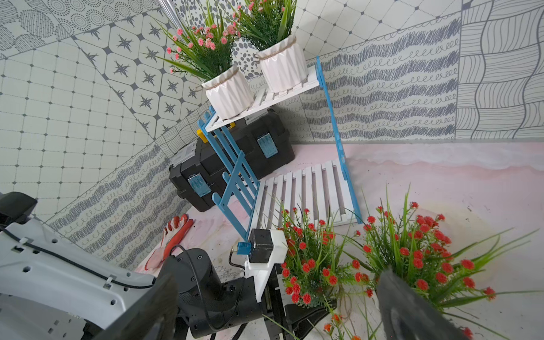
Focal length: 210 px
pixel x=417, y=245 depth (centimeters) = 23
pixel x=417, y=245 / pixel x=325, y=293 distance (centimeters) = 12
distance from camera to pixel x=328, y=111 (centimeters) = 67
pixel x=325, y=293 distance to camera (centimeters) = 27
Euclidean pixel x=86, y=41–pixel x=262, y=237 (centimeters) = 76
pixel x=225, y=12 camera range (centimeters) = 65
